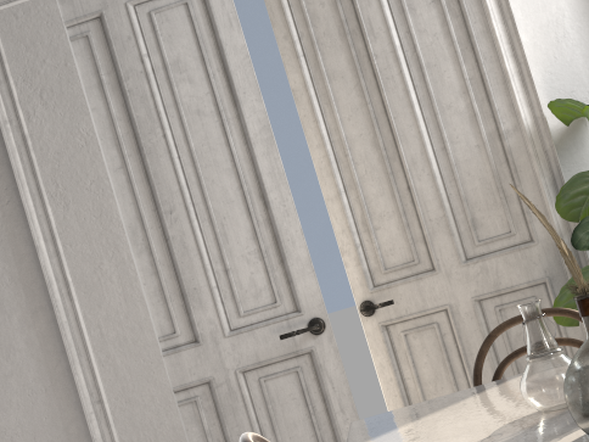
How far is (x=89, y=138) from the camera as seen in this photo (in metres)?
5.02

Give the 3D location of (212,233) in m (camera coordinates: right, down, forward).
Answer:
(-0.38, 0.06, 4.99)

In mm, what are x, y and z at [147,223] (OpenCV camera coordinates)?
(-682, 12, 5016)

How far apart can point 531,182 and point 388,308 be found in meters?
0.92

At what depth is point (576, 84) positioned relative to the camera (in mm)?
4835

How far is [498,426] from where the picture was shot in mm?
2146

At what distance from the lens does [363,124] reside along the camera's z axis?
5231 millimetres

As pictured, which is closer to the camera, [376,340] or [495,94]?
[495,94]

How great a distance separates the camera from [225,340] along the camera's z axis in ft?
16.2

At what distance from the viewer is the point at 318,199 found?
152ft

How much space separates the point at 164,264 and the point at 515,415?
118 inches

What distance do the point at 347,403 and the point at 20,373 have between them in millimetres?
1531

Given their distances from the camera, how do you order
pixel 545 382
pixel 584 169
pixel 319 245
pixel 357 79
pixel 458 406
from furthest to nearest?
pixel 319 245, pixel 357 79, pixel 584 169, pixel 458 406, pixel 545 382

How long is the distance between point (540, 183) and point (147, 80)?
1.85 meters

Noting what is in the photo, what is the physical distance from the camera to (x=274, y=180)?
4.96 meters

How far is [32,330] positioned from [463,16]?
96.7 inches

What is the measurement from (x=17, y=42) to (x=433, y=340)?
2411 mm

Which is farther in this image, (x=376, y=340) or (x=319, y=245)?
(x=319, y=245)

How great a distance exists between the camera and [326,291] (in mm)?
46723

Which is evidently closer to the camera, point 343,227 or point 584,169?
point 584,169

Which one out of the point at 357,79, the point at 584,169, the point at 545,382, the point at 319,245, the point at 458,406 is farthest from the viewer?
the point at 319,245

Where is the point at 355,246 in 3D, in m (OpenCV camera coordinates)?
(0.30, 0.13, 5.27)

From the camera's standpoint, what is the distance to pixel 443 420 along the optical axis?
2.43 metres
